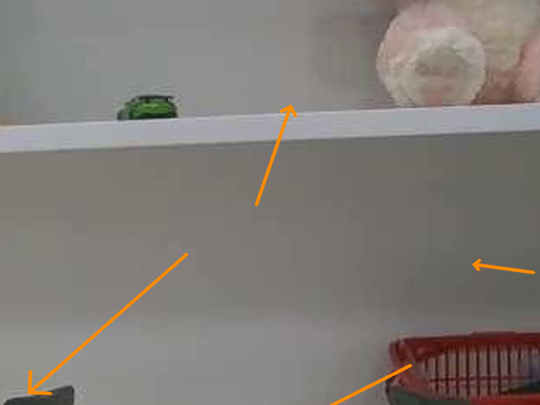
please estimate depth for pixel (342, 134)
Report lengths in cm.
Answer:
48cm
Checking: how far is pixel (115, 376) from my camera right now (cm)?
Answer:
72cm
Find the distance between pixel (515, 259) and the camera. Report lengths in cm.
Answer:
74cm
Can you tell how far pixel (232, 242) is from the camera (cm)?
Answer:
72cm
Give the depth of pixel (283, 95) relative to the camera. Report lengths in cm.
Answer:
71cm
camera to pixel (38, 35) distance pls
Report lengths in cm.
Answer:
69cm
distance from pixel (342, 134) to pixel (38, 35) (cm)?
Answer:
38cm
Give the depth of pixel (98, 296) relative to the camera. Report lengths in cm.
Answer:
71cm
